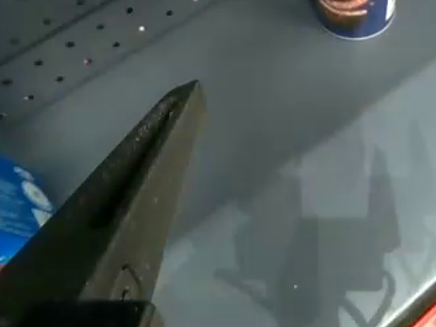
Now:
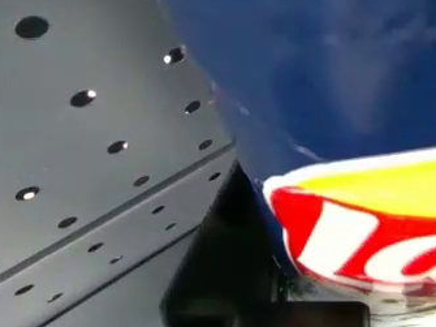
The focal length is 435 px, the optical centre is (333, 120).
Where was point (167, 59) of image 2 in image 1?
out of view
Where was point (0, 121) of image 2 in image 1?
out of view
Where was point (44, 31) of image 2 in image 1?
out of view
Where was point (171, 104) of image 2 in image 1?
out of view
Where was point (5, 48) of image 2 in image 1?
out of view
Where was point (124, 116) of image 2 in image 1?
out of view
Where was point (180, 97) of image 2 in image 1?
out of view
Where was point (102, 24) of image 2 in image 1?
out of view
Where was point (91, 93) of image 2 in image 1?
out of view
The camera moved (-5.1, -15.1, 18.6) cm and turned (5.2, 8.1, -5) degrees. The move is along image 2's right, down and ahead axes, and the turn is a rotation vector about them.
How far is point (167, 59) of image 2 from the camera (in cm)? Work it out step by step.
Match in image 1: out of view, so can't triangulate
Depth ≈ 10.6 cm
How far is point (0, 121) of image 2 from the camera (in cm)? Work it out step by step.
Match in image 1: out of view, so can't triangulate
Depth ≈ 8.9 cm
